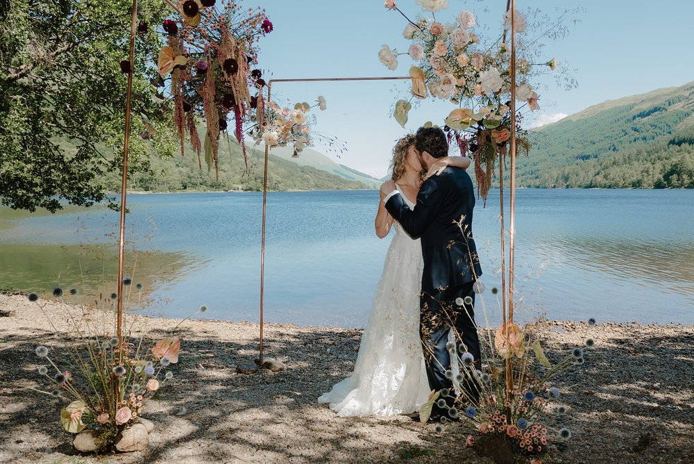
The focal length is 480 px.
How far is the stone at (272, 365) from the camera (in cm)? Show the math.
Edges: (262, 361), (285, 369)
True size: about 26.5 cm
Apparent size = sqrt((285 - 262)^2 + (369 - 361)^2) = 24 px
Distance = focal length * true size / apparent size = 480 * 26.5 / 24 = 530.0 cm
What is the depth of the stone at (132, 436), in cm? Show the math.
Edges: (115, 444), (148, 444)
True size: about 21.1 cm
Apparent size = 148 - 115 = 33 px
Distance = focal length * true size / apparent size = 480 * 21.1 / 33 = 306.9 cm
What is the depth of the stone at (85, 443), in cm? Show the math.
Edges: (72, 444), (99, 444)
True size: about 16.7 cm
Apparent size = 99 - 72 = 27 px
Distance = focal length * true size / apparent size = 480 * 16.7 / 27 = 296.9 cm
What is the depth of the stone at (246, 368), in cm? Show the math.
Edges: (235, 368), (258, 368)
True size: about 24.3 cm
Apparent size = 258 - 235 = 23 px
Distance = focal length * true size / apparent size = 480 * 24.3 / 23 = 507.1 cm
